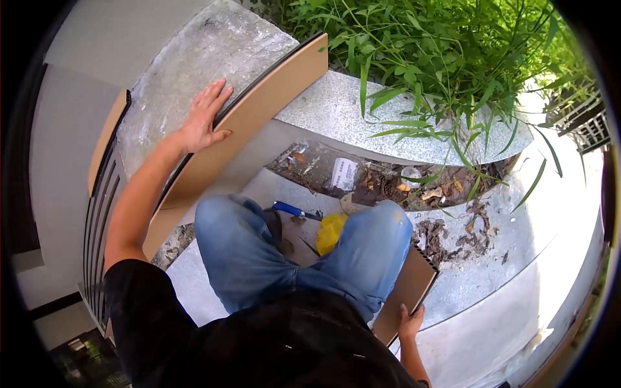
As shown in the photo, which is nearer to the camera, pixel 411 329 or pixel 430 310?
pixel 411 329

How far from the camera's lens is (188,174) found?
0.43m

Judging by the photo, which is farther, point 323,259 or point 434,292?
point 434,292

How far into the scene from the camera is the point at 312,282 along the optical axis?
48.7 cm

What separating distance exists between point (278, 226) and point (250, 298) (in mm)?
429

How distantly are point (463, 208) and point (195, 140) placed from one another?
1043mm

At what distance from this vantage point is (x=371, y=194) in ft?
2.75

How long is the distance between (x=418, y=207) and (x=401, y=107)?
503 millimetres

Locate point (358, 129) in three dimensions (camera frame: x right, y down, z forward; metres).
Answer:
(0.119, -0.175, 0.495)

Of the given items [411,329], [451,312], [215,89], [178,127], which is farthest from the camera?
[451,312]

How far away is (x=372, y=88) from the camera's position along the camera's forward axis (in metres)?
0.48

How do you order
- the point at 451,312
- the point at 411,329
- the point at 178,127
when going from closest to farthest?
the point at 178,127, the point at 411,329, the point at 451,312

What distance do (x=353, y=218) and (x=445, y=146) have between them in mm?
348

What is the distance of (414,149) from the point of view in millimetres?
476

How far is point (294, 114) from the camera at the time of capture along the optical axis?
52.0cm

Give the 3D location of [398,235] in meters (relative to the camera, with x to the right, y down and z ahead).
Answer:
(0.231, 0.107, 0.501)

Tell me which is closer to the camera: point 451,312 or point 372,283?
point 372,283

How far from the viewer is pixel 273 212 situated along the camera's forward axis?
2.743 ft

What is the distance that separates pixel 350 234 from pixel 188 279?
1.07m

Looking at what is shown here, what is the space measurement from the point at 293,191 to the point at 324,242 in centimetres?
25.2

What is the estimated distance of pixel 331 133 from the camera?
1.657ft

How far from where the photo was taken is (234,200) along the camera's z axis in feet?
1.54

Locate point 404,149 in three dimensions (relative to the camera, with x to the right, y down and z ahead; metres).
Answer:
(0.242, -0.123, 0.481)
